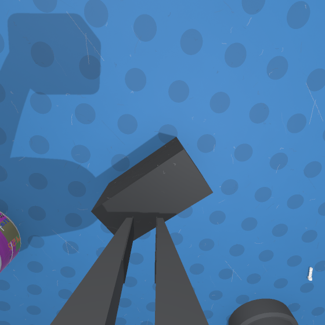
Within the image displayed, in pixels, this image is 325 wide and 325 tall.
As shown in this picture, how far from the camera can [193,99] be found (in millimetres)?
159

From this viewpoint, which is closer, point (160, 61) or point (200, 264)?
point (160, 61)

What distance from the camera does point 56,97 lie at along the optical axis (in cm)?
15.5

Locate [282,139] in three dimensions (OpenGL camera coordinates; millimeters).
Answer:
(119, 23, -172)

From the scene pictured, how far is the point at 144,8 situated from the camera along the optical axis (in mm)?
137

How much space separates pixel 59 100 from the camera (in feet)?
0.512

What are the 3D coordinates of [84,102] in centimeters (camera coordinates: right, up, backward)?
(-7.0, 5.4, -15.7)

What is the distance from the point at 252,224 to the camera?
20.2cm

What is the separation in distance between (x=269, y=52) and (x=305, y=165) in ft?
0.387

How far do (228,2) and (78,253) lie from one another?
29.0 cm

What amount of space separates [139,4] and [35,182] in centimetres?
18.9

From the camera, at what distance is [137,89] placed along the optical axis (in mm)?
155

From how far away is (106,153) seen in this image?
172mm

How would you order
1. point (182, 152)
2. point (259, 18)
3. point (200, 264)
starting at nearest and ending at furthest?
point (182, 152) < point (259, 18) < point (200, 264)

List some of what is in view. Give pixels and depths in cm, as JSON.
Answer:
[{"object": "bolt", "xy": [310, 274], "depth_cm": 22.5}, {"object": "block", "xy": [152, 190], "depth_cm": 12.9}]

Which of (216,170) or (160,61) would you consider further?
(216,170)

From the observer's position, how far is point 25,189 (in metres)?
0.182

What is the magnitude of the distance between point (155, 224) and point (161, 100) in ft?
0.351
